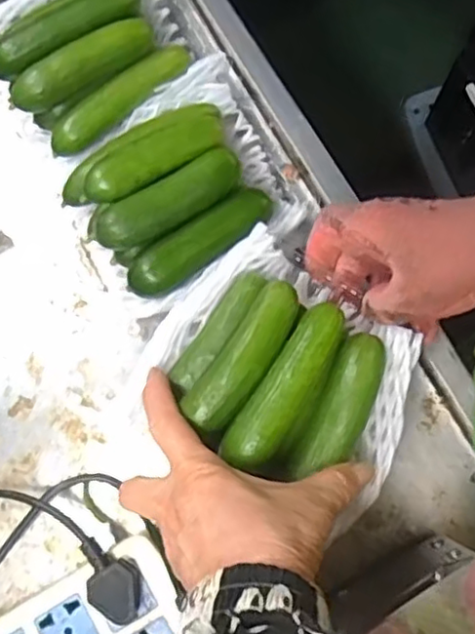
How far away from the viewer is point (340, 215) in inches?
15.35

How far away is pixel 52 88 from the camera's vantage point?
1.530 feet

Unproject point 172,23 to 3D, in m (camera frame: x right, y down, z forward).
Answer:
(-0.052, -0.232, 0.515)

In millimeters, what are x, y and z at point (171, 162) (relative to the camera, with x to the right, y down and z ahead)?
(-45, -104, 441)

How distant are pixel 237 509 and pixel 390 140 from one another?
1.47 meters

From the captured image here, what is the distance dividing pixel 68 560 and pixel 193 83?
354 millimetres

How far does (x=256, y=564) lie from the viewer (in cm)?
29.2

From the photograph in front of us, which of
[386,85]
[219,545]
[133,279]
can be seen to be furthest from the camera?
[386,85]

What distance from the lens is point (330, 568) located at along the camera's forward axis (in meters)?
0.45

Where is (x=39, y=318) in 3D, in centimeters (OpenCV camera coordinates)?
(-14.9, 0.1, 49.5)

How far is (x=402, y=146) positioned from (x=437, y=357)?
129.3cm

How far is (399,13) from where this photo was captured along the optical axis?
1527mm

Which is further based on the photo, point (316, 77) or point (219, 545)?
point (316, 77)

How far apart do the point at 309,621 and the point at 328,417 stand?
13.0cm

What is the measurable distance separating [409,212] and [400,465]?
188 mm

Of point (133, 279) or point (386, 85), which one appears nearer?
point (133, 279)

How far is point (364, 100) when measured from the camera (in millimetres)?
1616

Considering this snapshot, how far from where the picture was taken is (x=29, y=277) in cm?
50.2

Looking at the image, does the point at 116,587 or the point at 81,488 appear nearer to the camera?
the point at 116,587

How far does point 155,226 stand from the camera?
43.9 cm

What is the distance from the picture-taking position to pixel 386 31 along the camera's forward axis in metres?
1.55

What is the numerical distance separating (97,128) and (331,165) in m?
0.17

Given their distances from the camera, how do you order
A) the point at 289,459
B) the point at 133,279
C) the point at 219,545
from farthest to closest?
the point at 133,279, the point at 289,459, the point at 219,545
